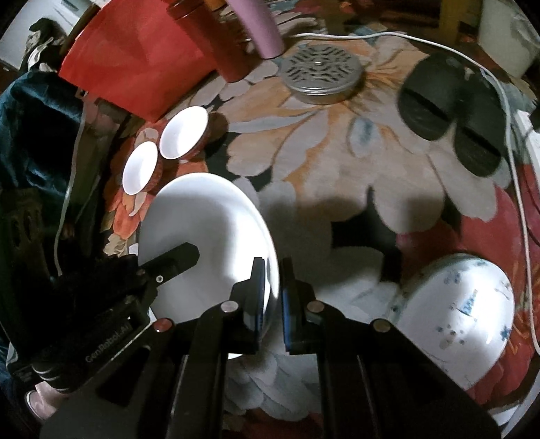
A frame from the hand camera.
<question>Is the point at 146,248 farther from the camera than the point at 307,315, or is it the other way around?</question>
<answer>point at 146,248</answer>
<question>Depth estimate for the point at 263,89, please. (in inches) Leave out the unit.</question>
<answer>13.8</answer>
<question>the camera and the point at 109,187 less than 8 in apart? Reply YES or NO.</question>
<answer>NO</answer>
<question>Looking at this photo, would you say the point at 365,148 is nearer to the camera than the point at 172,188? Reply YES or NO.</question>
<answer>NO</answer>
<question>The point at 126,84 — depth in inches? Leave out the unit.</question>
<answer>12.0</answer>
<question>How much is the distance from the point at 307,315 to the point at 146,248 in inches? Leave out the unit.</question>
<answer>4.7</answer>
